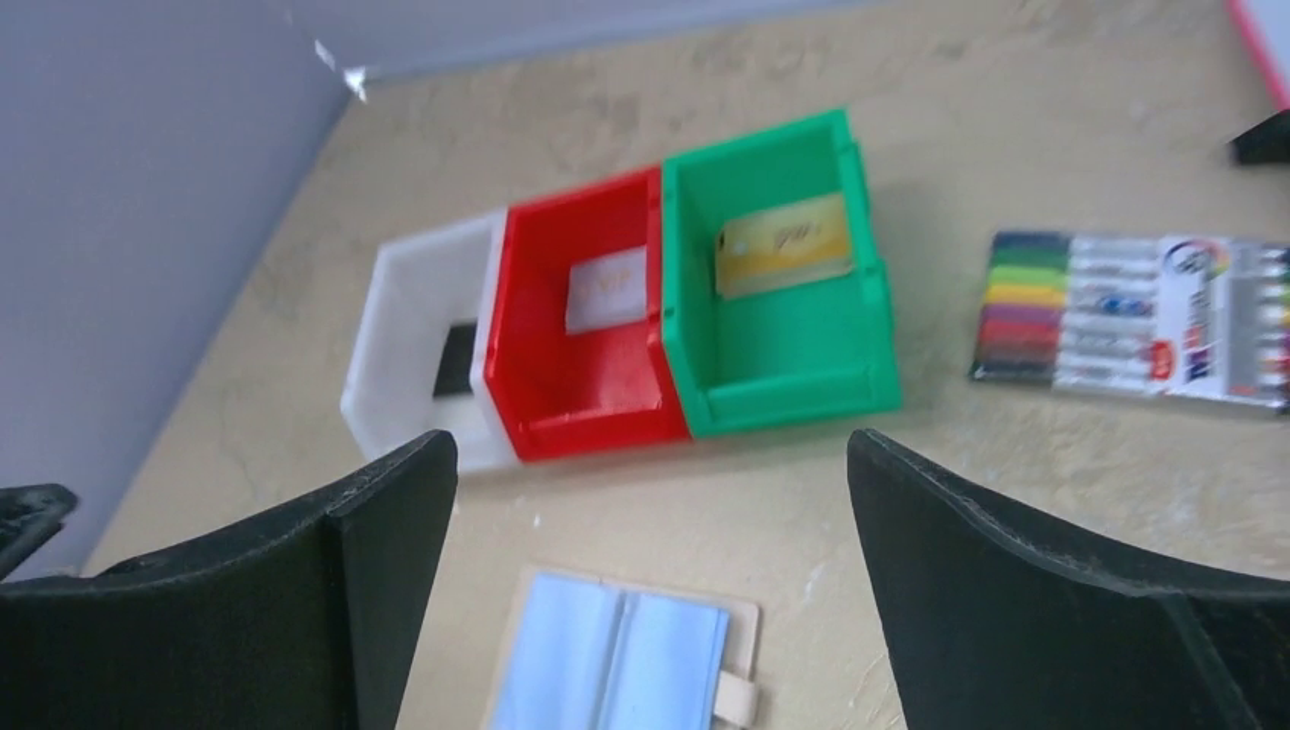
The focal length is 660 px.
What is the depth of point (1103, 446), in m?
0.335
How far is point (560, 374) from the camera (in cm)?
47.6
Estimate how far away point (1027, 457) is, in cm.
34.6
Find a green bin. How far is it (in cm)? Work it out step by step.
Location: (781, 356)
Edge pixels: (750, 136), (791, 422)
Size in the image = √((791 - 750)² + (422 - 136)²) = 289 px
Actual size ≈ 18.2 cm
Distance = focal length · actual size / size in the image = 660 · 18.2 / 289 = 41.6 cm
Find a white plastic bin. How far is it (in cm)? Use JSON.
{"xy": [432, 292], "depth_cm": 53.3}
